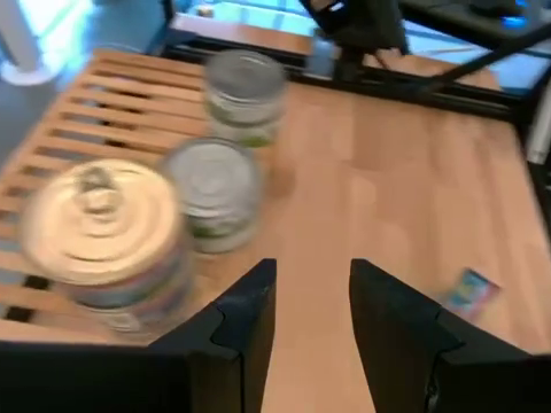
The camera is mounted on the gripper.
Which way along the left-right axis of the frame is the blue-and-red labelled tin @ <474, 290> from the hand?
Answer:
right
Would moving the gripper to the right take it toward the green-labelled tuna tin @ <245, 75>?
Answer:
no
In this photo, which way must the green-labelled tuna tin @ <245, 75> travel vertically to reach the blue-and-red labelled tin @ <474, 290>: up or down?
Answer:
down
